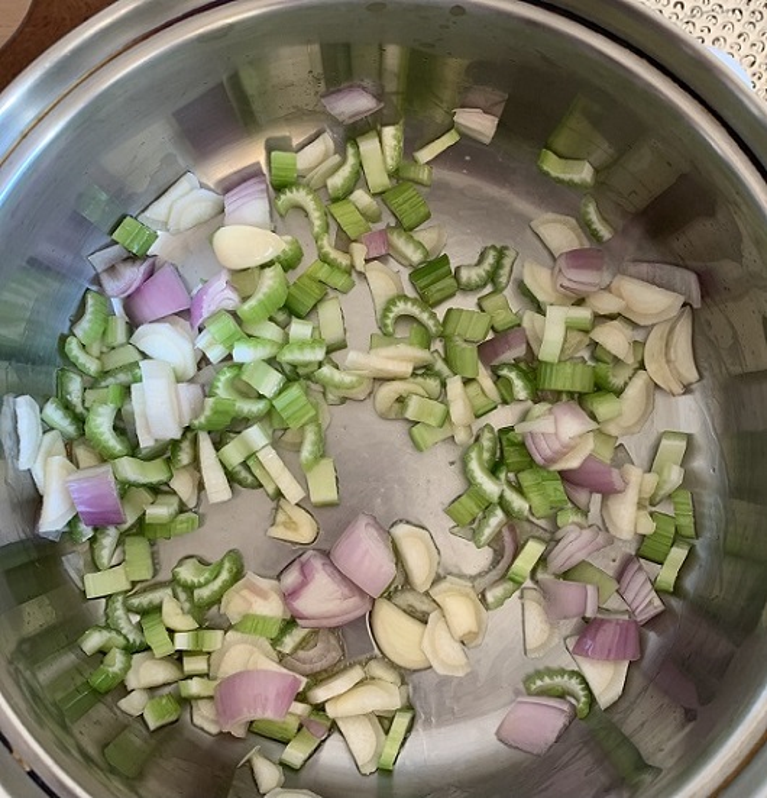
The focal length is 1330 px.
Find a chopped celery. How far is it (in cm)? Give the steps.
Location: (560, 687)
Edge pixels: (527, 675), (591, 698)
Span in pixels = sqrt((591 - 527)^2 + (698 - 675)^2) = 68 px
Physical span ≈ 2.1 cm
Depth = focal length * physical span / span in pixels = 1330 * 2.1 / 68 = 41.1 cm
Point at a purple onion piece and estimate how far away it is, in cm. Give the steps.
Location: (350, 103)
Edge pixels: (323, 103), (382, 103)
Span in pixels = 382 - 323 = 59 px
Physical span ≈ 1.8 cm
Depth = focal length * physical span / span in pixels = 1330 * 1.8 / 59 = 40.6 cm
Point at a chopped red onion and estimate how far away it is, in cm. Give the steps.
Location: (321, 593)
Edge pixels: (282, 571), (361, 616)
Span in pixels = sqrt((361 - 282)^2 + (616 - 571)^2) = 91 px
Physical span ≈ 2.7 cm
Depth = focal length * physical span / span in pixels = 1330 * 2.7 / 91 = 39.5 cm
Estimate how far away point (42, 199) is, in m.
0.383
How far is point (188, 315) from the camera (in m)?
0.419
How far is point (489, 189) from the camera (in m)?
0.432
